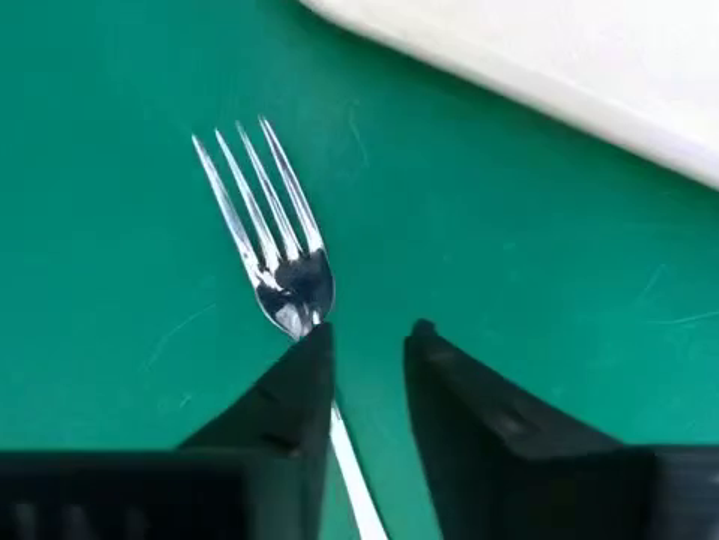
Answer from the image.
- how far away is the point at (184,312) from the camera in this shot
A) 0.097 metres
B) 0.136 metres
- B)
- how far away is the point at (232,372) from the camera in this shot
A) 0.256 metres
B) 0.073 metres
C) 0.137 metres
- C)
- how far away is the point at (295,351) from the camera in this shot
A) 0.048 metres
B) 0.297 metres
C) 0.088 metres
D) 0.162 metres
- C)
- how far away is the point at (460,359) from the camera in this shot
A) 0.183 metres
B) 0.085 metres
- B)
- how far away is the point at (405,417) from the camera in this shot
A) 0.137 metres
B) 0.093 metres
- A)
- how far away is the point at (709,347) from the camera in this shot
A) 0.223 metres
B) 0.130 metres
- B)
